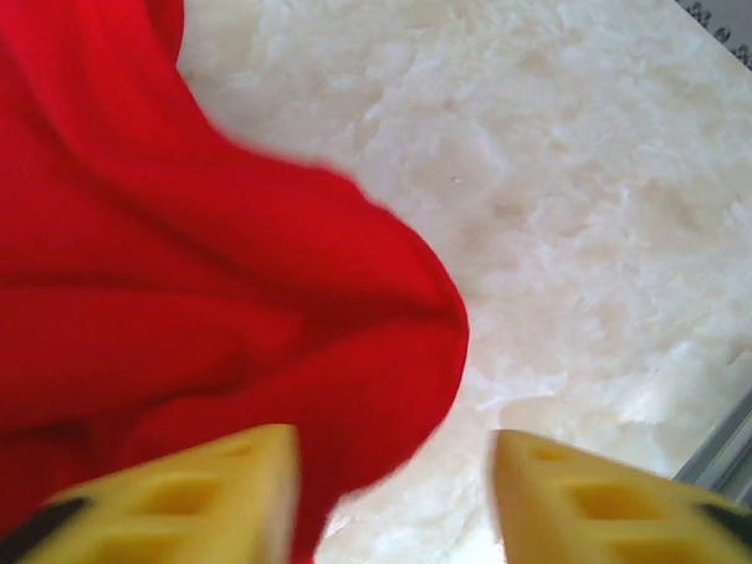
I'm aiming for the cloth at 203,288: left or right from here?
A) right
B) left
-> B
Still short of the cloth at 203,288 after the jaws advance 280 mm straight ahead?
A) No
B) Yes
-> A
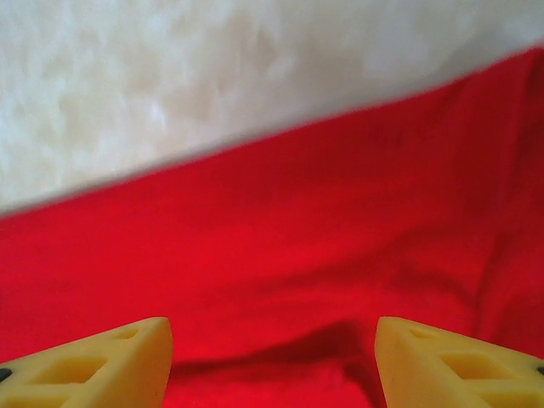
Still short of the red cloth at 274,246 after the jaws advance 110 mm straight ahead?
A) No
B) Yes
-> A
